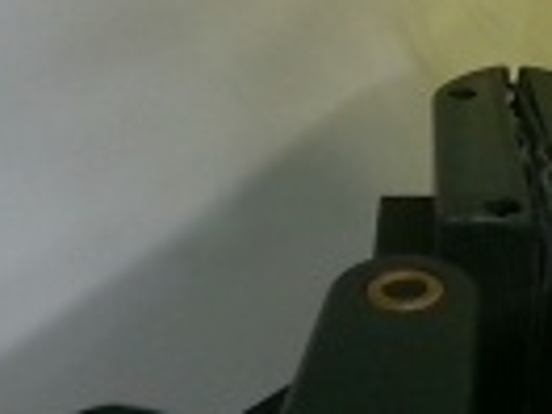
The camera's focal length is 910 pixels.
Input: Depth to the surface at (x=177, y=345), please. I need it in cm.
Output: approx. 10.9 cm
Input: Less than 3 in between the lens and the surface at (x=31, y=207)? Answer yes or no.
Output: no
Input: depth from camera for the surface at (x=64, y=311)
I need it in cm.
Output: approx. 10.8 cm
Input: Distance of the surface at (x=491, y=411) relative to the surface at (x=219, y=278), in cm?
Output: approx. 4.1 cm
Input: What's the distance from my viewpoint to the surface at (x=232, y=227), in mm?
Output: approx. 114 mm
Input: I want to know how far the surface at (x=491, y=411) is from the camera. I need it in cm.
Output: approx. 8.2 cm
